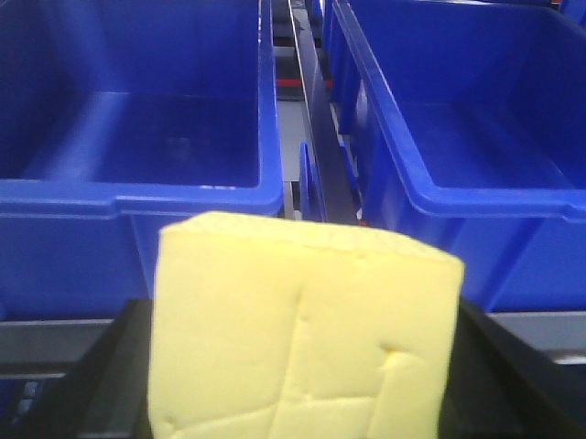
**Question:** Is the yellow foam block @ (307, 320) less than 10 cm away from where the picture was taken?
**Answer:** Yes

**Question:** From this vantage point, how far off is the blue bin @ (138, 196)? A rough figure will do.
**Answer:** Around 29 cm

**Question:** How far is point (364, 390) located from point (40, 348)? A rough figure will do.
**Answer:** Around 41 cm

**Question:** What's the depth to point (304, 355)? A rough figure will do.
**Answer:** Around 8 cm

